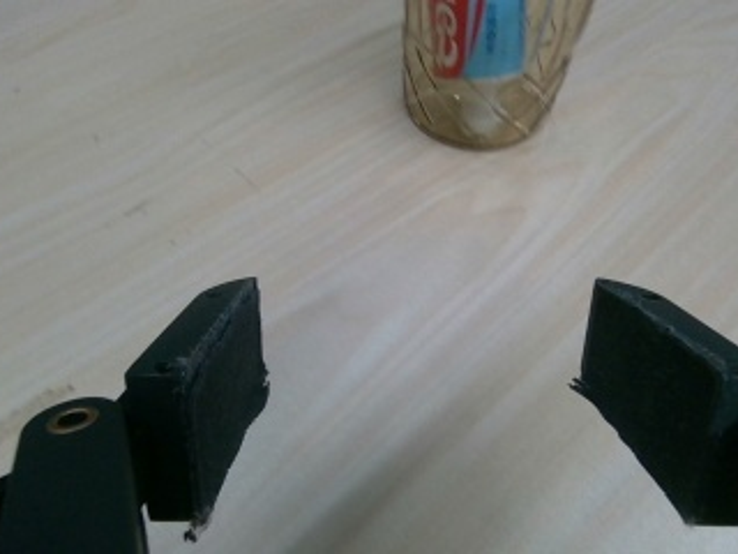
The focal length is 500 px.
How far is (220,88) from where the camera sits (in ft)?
0.838

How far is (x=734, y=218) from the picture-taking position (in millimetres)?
208

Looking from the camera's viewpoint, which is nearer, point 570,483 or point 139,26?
point 570,483

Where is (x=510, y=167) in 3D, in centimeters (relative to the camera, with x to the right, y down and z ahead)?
(6.4, -4.9, 22.4)

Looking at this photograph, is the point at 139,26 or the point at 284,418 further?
the point at 139,26

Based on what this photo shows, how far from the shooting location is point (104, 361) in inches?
7.02

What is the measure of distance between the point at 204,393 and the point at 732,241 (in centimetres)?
21.8

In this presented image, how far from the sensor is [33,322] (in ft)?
0.613

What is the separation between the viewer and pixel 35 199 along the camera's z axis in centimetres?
21.8

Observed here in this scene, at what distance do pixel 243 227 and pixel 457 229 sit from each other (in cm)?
8.9

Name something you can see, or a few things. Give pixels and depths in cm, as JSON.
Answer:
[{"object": "tube", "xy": [473, 33], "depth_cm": 19.0}]

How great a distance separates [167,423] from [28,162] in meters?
0.218

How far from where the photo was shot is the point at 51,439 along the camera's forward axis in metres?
0.062

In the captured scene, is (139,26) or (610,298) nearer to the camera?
(610,298)

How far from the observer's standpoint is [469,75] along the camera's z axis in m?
0.202

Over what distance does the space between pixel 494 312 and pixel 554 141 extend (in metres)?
0.099

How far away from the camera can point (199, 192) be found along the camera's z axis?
21.9 cm

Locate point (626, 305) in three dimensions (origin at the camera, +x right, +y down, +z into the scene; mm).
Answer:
(45, 5, 86)
